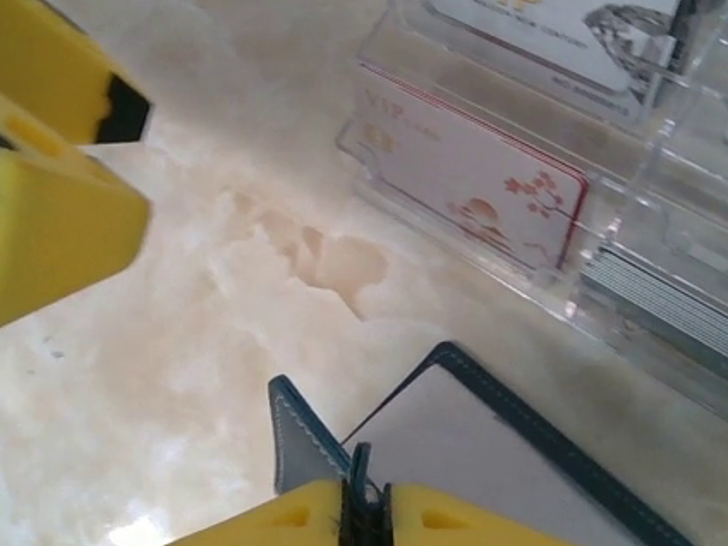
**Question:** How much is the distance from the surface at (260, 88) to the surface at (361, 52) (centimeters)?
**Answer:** It comes to 4.8cm.

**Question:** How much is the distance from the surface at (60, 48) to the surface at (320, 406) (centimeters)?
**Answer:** It comes to 14.6cm.

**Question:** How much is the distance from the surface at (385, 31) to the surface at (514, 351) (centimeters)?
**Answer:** It comes to 14.8cm.

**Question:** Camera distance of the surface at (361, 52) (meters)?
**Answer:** Roughly 0.289m from the viewpoint.

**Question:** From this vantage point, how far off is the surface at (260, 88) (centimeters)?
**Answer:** It's about 29.9cm away.

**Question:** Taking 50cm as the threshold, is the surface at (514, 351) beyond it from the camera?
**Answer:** No

